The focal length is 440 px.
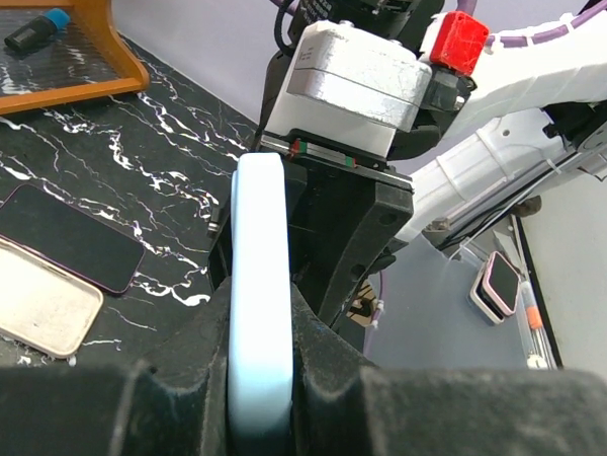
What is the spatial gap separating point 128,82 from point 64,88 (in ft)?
0.314

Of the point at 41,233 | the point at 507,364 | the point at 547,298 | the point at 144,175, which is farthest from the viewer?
the point at 547,298

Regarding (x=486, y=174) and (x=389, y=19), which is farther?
(x=486, y=174)

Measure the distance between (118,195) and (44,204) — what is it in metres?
0.088

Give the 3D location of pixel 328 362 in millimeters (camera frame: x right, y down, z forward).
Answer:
(4, 24, 78)

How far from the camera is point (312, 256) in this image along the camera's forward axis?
0.239 m

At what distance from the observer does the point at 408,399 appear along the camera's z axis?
1.32 inches

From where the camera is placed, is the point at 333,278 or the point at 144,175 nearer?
the point at 333,278

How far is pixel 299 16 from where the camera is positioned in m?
0.231

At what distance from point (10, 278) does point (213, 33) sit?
1.648 feet

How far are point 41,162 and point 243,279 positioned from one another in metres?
0.483

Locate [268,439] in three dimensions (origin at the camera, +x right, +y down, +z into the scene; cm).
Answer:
(-0.7, 3.9, 8.1)

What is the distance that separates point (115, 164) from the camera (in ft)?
1.743

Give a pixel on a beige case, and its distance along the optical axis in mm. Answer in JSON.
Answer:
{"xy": [3, 292], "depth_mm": 370}

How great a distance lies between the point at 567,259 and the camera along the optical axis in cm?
287.8

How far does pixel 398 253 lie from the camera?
78.5 centimetres

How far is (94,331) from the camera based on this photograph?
404 millimetres

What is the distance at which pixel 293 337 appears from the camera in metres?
0.091
